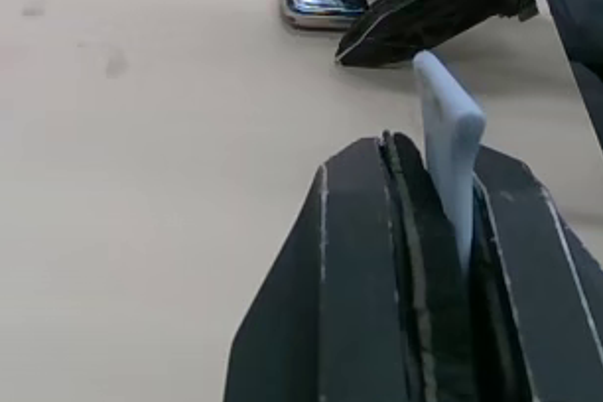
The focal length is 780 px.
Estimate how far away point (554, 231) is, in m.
0.07
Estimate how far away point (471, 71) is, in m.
0.34
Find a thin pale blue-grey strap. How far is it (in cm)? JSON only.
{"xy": [450, 136], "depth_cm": 7.1}
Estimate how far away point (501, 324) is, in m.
0.06
